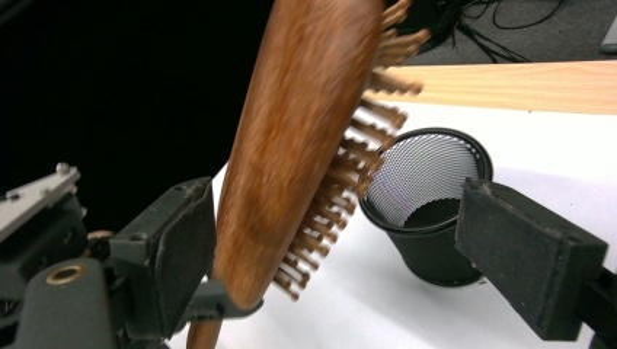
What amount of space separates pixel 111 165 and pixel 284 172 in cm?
117.9

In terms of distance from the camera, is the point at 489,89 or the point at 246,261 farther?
the point at 489,89

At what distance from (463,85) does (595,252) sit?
0.40 meters

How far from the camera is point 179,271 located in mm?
71

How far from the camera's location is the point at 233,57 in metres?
1.32

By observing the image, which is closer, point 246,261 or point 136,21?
point 246,261

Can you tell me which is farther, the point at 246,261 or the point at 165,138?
the point at 165,138

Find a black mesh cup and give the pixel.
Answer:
[428, 202]

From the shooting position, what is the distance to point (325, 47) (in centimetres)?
9.0

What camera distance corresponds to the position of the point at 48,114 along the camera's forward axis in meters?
0.91

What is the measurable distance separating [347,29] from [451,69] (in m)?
0.42

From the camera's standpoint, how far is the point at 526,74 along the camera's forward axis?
373mm

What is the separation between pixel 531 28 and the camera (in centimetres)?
128.9

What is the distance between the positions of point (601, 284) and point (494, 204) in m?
0.03

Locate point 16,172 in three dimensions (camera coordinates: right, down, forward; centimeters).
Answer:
(-83.1, -0.4, 89.6)

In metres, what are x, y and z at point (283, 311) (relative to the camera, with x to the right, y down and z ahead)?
(-0.025, 0.138, 0.316)

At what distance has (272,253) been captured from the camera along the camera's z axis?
0.11 meters

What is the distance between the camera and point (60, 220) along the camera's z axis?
0.572ft
